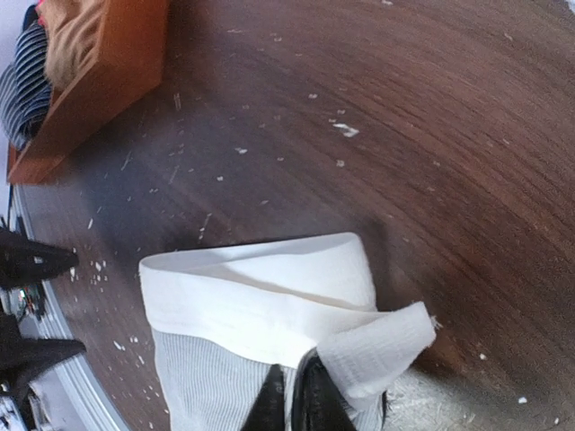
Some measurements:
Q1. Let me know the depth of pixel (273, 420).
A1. 6.1cm from the camera.

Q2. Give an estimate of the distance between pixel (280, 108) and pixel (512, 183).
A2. The distance is about 9.7cm.

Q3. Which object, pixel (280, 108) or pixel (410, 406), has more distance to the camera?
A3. Pixel (280, 108) sits farther back.

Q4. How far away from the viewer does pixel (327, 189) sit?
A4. 11.8cm, roughly.

